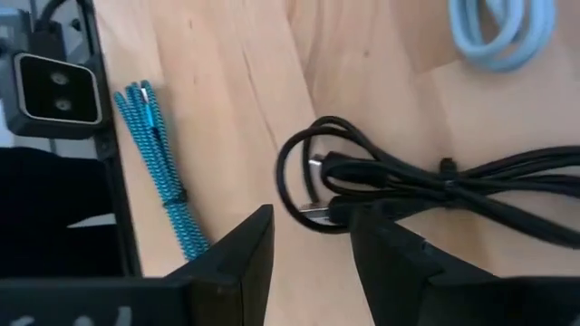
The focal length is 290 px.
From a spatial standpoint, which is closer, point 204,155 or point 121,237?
point 204,155

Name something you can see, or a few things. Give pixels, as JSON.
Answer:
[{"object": "black cable", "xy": [381, 185]}]

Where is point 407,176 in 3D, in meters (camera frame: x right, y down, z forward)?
(0.046, 0.004, 0.114)

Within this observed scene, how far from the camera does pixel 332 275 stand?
13.8 centimetres

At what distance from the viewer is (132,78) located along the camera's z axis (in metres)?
0.205

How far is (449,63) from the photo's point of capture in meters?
0.115

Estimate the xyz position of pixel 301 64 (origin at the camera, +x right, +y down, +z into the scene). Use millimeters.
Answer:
(7, -49, 145)

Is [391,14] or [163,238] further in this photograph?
[163,238]

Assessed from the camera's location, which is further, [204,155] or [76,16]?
[76,16]

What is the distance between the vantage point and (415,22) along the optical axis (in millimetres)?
121

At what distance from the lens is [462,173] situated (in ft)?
0.363

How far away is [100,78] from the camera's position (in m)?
0.217

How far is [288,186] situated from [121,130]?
139mm

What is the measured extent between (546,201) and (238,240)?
10.6 centimetres

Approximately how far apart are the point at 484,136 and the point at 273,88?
9.6 cm

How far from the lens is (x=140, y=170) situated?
201mm

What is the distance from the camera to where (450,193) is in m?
0.109
